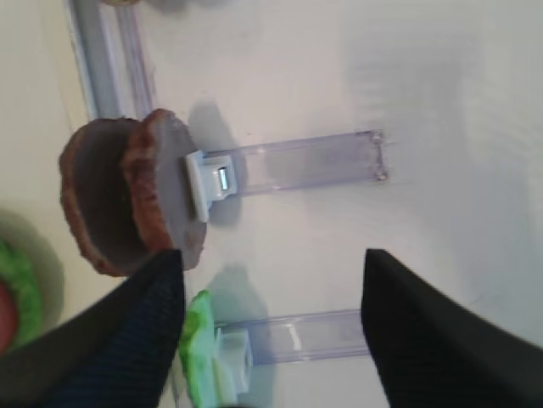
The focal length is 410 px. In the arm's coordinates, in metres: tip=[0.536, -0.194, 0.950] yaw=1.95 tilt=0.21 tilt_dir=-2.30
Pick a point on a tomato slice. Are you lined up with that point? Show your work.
Tomato slice: pixel (8, 309)
Where the gripper would land: (293, 181)
Offset right in the picture ≈ -0.188 m
Offset up in the picture ≈ -0.085 m
Picture right, in the arm's axes = (cos(yaw), sin(yaw)) = (cos(1.95), sin(1.95)) = (-0.370, 0.929)
Picture up, in the arm's axes = (-sin(yaw), cos(yaw)) = (-0.929, -0.370)
Move = offset right × picture right + offset up × picture up = -0.188 × (-0.370, 0.929) + (-0.085) × (-0.929, -0.370) = (0.149, -0.143) m
Goal = tip + move = (0.536, -0.194) + (0.149, -0.143) = (0.685, -0.337) m
Distance to move = √(0.149² + (-0.143)²) = 0.207 m
Lined up (within 0.02 m)? 0.207 ≥ 0.02, so no
